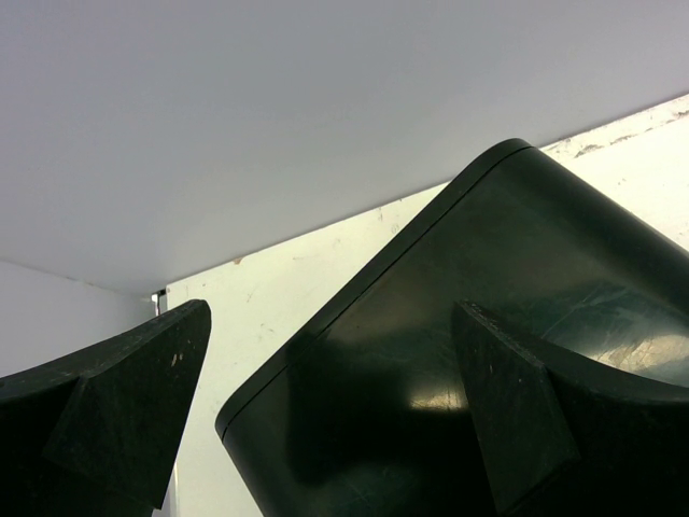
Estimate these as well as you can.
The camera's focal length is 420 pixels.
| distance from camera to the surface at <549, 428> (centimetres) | 8.0 |
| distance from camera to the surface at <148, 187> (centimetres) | 28.7 |
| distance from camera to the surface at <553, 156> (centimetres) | 33.5 |
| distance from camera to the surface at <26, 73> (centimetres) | 19.5 |
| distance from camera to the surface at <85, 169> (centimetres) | 25.9 |
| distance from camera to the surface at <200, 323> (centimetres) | 14.2 |
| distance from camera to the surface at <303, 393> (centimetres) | 16.7 |
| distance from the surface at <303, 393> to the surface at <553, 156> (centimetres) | 28.4 |
